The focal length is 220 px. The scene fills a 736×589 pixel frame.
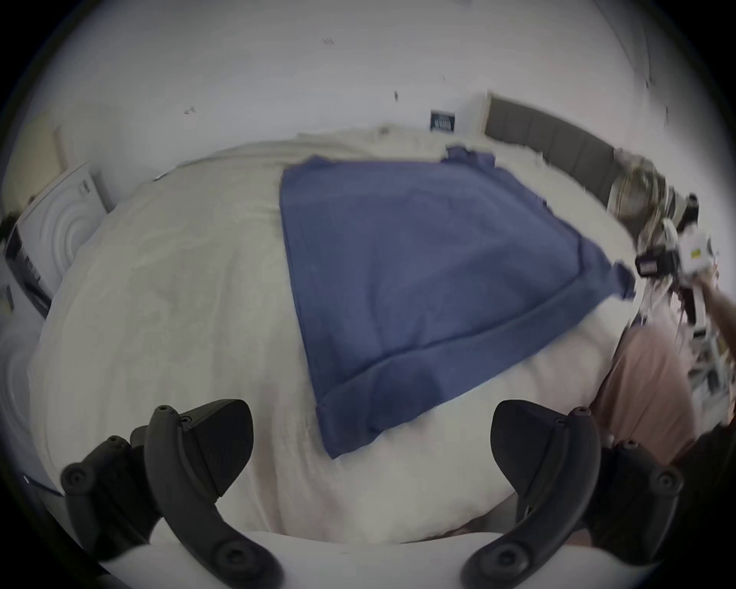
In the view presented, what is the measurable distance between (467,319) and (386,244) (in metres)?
0.121

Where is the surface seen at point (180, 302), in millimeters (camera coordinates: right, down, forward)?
(-211, 8, 187)

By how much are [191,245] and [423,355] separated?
32.9 centimetres

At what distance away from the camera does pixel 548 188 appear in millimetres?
528

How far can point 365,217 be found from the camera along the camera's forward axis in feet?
0.901

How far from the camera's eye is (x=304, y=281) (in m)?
0.212

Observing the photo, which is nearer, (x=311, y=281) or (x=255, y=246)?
(x=311, y=281)

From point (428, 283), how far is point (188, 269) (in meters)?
0.290

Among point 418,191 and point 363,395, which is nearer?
point 363,395

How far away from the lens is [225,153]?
579 millimetres

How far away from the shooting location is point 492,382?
0.542ft

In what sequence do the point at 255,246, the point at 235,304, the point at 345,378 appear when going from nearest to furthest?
the point at 345,378, the point at 235,304, the point at 255,246

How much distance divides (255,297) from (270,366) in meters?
0.075

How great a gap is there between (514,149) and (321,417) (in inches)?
52.52

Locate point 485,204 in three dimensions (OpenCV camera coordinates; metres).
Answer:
(0.197, -0.153, 0.316)

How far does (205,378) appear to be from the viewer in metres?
0.146

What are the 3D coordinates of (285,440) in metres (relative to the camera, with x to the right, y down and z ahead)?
(-0.061, 0.106, 0.130)

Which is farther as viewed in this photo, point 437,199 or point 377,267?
point 437,199

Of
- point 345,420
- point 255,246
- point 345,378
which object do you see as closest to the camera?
point 345,420

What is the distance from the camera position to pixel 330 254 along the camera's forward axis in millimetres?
233

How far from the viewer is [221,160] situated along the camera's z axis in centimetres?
50.7

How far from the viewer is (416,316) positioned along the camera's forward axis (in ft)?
0.646

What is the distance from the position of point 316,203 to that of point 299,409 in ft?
0.879
